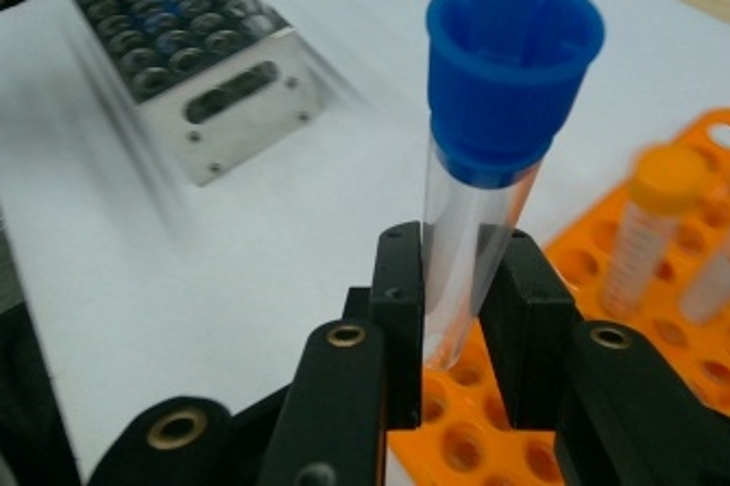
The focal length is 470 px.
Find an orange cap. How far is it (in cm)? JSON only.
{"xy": [667, 181], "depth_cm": 13.3}
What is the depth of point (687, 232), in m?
0.215
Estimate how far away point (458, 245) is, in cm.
6.9
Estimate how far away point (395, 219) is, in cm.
29.2
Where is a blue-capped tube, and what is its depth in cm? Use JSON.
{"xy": [517, 33], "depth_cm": 5.2}
